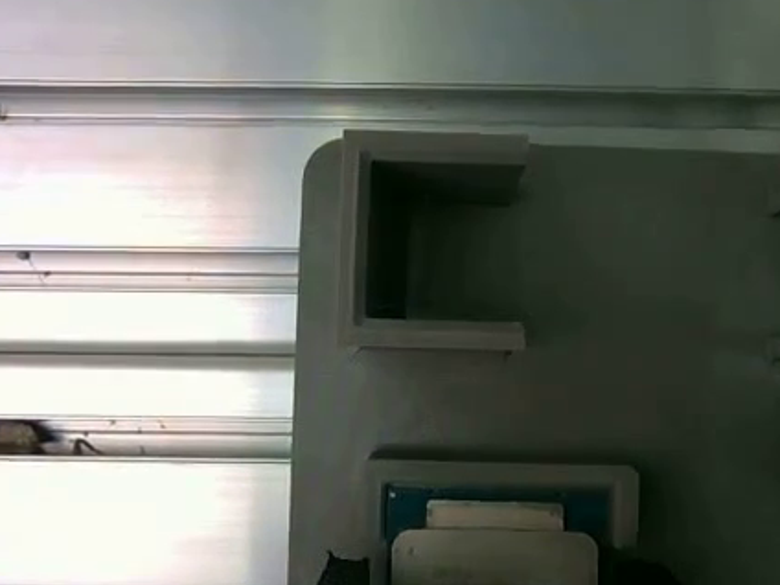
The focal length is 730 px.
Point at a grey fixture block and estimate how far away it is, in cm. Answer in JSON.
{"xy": [411, 186], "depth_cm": 14.9}
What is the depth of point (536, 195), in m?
0.17
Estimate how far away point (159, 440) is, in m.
0.17
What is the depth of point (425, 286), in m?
0.17
